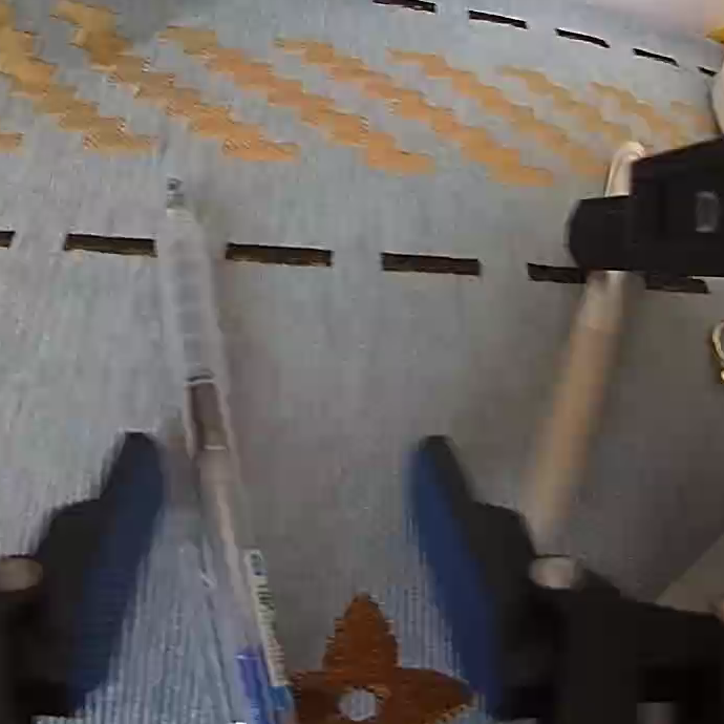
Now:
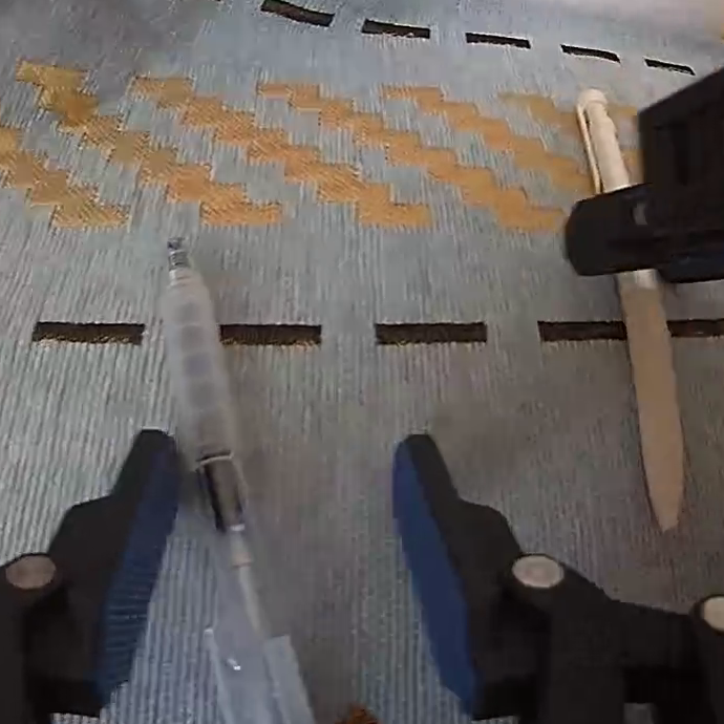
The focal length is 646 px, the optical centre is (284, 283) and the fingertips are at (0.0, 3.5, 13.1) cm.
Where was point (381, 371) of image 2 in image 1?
[385, 293]
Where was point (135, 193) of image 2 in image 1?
[161, 126]
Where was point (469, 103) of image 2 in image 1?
[469, 71]
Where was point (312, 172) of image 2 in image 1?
[325, 119]
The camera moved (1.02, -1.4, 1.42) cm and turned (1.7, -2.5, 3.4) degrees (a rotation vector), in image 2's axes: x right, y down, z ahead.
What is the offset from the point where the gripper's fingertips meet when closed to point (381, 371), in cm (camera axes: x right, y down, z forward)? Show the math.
Match in image 1: (385, 293)
Lens distortion: small
Corrected for the turn = (385, 293) rotated by (-1.7, 2.5, -3.4) degrees = (415, 305)
Shift in y = 305 - 371 = -66 px
Pixels from centre = 305 - 283 = 22 px
Depth = (focal length · move down - pixels from centre · move ahead) / shift = (646 · (-1.4) - 22 · 1.42) / (-66) = (-904.4 - 31.24) / (-66) = -935.64 / (-66) = 14.2 cm
Right of the camera = (x - centre x) · depth / focal length = (381 - 284) · 14.2 / 646 = 2.1 cm
Down from the camera = (y - centre y) · depth / focal length = (371 - 283) · 14.2 / 646 = 1.9 cm
Offset = (right, down, depth) - fingertips = (2.1, 1.9, 14.2) - (0.0, 3.5, 13.1) = (2.1, -1.6, 1.1) cm
If I closed now, would that point be between the fingertips? maybe
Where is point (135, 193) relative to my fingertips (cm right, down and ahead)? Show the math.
Match in image 1: (161, 126)
Lens distortion: small
Corrected for the turn = (161, 126) rotated by (-1.7, 2.5, -3.4) degrees = (182, 154)
Shift in x = 182 - 135 = 47 px
Pixels from centre = 182 - 284 = -102 px
Depth = (focal length · move right - pixels from centre · move ahead) / shift = (646 · 1.02 - (-102) · 1.42) / 47 = (658.92 - (-144.84)) / 47 = 803.76 / 47 = 17.1 cm
Right of the camera = (x - centre x) · depth / focal length = (135 - 284) · 17.1 / 646 = -3.9 cm
Down from the camera = (y - centre y) · depth / focal length = (193 - 283) · 17.1 / 646 = -2.4 cm
Offset = (right, down, depth) - fingertips = (-3.9, -2.4, 17.1) - (0.0, 3.5, 13.1) = (-3.9, -5.9, 4.0) cm
If I closed now, would that point be between the fingertips? no
